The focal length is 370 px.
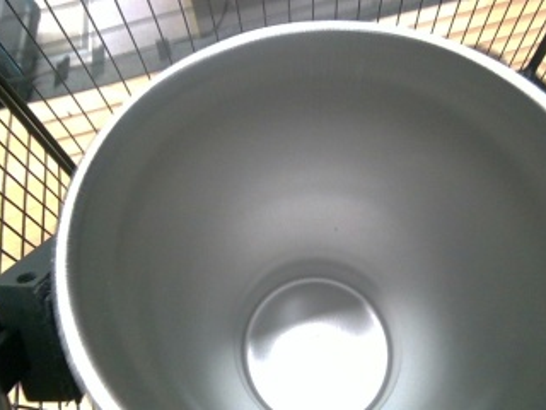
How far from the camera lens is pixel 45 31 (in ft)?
4.070

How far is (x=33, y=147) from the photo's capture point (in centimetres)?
28.0

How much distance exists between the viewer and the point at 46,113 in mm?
301

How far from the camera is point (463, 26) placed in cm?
32.2

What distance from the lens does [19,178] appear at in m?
0.266

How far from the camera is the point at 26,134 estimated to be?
0.939 ft
